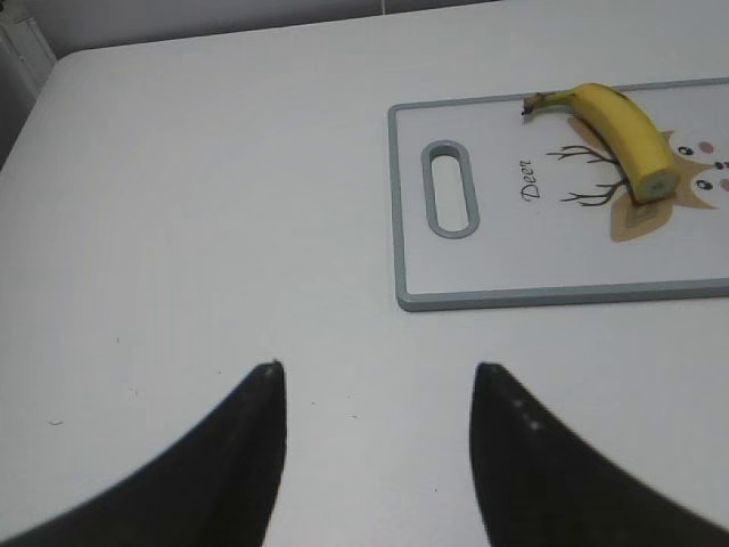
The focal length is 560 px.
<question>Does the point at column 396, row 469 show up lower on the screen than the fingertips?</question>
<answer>Yes.</answer>
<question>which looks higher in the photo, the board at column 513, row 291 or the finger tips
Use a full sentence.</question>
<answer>In the photo, the board at column 513, row 291 appears higher than the finger tips.</answer>
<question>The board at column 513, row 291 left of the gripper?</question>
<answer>No.</answer>
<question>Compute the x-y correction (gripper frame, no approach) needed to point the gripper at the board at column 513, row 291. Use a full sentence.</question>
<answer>Aligning the claw with the board at column 513, row 291 in the gripper's own frame takes 9.8 cm to the right and 8.9 cm down.</answer>
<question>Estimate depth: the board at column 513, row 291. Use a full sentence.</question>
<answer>From the lens, the board at column 513, row 291 is about 39.1 cm away.</answer>
